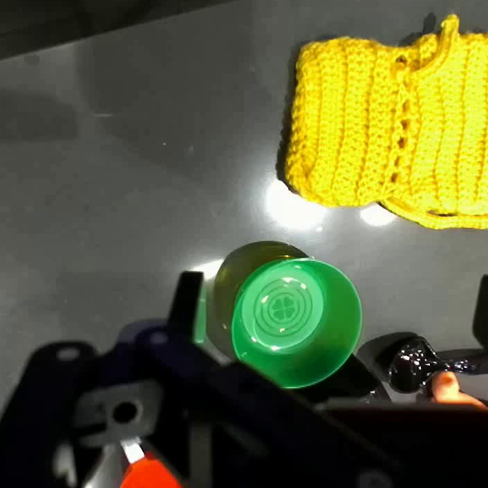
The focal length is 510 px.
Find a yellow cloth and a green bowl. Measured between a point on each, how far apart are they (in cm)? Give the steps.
Yellow cloth: at (429, 119), depth: about 45.0 cm
Green bowl: at (296, 321), depth: about 48.7 cm
Gap across the image: about 21.8 cm
Depth gap = 48.7 - 45.0 = 3.7 cm
Total distance = sqrt(gap across the image^2 + depth gap^2) = sqrt(21.8^2 + 3.7^2) = 22.1 cm
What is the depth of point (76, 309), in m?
0.441
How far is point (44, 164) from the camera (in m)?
0.411
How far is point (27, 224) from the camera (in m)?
0.417
